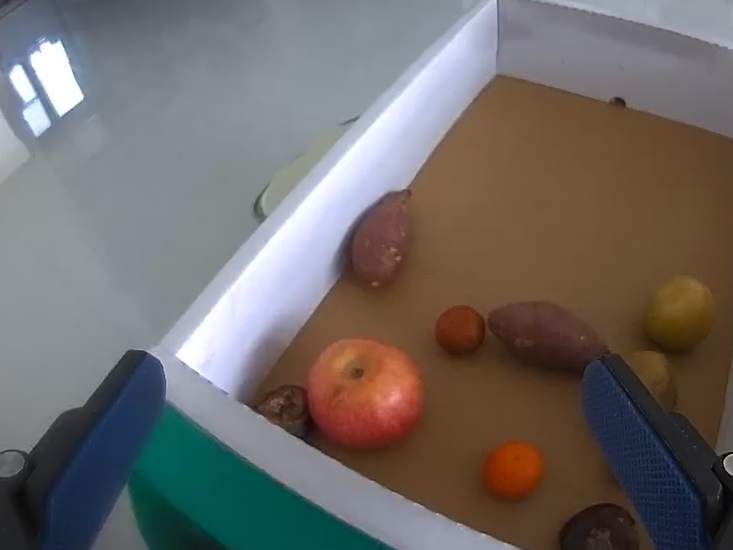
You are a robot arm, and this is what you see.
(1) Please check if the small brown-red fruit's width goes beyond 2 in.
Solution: no
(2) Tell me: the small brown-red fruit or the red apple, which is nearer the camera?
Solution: red apple
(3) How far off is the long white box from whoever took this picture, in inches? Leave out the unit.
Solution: 11.1
